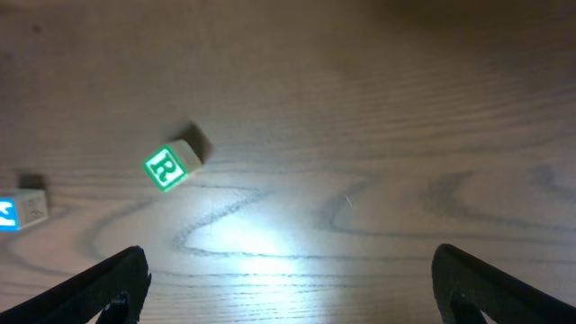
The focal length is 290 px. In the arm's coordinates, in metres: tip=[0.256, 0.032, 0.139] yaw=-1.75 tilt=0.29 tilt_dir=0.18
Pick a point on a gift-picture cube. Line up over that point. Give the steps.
Gift-picture cube: pixel (22, 203)
Where the gripper would land: (305, 173)
Offset right in the picture ~ -0.251 m
Offset up in the picture ~ -0.030 m
Picture right, in the arm's axes = (cos(yaw), sin(yaw)) = (cos(-1.75), sin(-1.75)) = (-0.178, -0.984)
Picture up, in the arm's axes = (-sin(yaw), cos(yaw)) = (0.984, -0.178)
Move = offset right * picture right + offset up * picture up = -0.251 * (-0.178, -0.984) + (-0.030) * (0.984, -0.178) = (0.015, 0.252) m
New position = tip + move = (0.256, 0.032) + (0.015, 0.252) = (0.271, 0.284) m
Distance to move = sqrt(0.015**2 + 0.252**2) = 0.252 m
Already lined up (within 0.02 m)? 0.252 >= 0.02, so no
